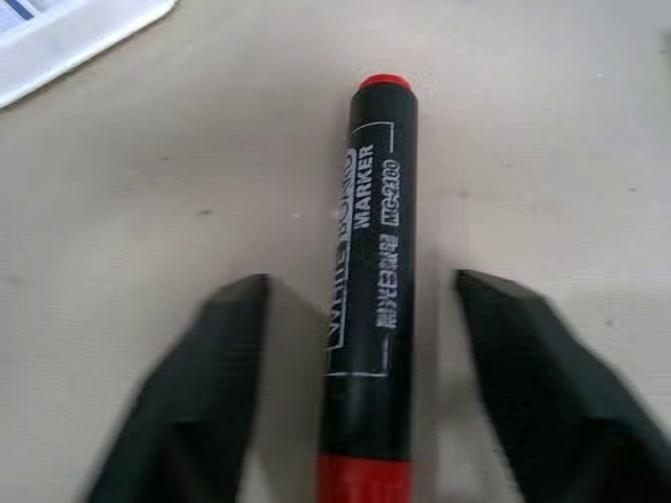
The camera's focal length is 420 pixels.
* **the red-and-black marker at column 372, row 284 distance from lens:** 8.9 cm
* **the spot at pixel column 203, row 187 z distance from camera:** 11.5 cm
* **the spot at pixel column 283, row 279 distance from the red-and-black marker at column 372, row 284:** 2.7 cm
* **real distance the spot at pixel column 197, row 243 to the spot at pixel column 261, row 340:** 3.4 cm
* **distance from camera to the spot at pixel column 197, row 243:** 10.9 cm
